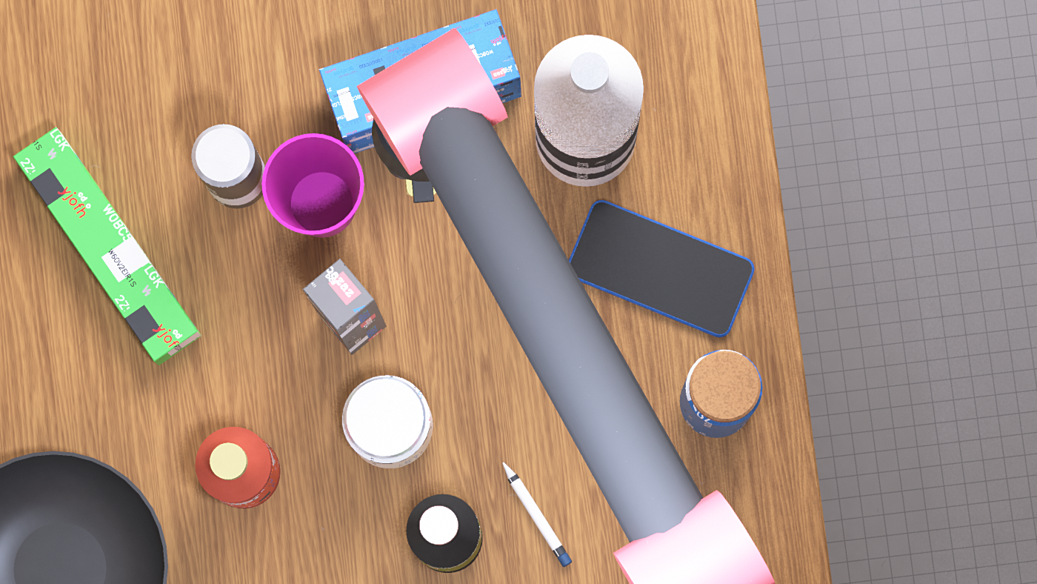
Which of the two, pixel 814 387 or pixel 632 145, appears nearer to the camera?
pixel 632 145

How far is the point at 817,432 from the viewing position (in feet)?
11.569

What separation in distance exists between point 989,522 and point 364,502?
3.015ft

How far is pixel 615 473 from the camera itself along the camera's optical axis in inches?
81.88

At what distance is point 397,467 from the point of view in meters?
2.842

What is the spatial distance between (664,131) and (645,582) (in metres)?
0.908

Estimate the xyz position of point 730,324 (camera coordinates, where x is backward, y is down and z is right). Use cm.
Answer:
(-285.8, 2.8, 18.4)

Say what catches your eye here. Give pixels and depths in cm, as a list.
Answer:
- bottle (587, 110): 261.5 cm

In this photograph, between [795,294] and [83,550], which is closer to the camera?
[83,550]

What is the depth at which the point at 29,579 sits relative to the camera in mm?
2842

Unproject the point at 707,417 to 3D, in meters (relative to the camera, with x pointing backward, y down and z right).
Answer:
(-2.710, 0.103, 0.155)

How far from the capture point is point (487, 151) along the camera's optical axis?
2.174 meters

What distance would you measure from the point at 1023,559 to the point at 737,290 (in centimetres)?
78.7

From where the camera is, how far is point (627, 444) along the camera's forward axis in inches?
81.94

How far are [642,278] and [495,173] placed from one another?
71.1 cm

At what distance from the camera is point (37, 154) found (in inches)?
112.32

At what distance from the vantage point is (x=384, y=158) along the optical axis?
2.327m
